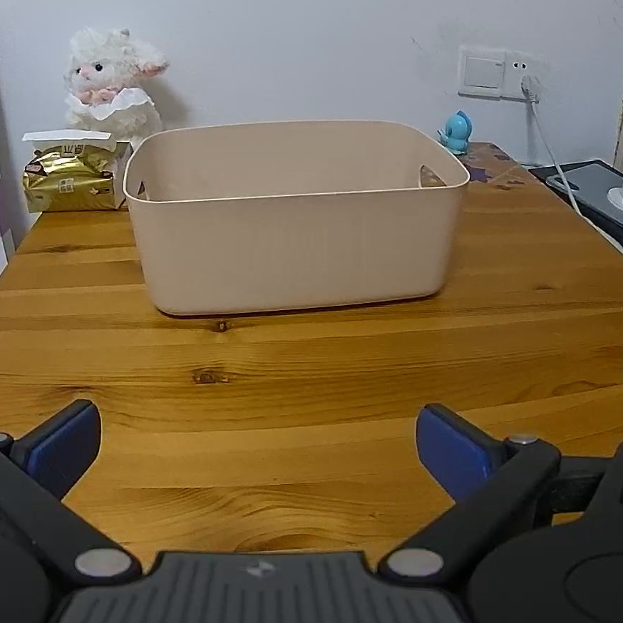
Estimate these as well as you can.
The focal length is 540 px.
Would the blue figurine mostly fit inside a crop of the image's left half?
No
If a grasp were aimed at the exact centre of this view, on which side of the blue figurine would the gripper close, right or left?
Left
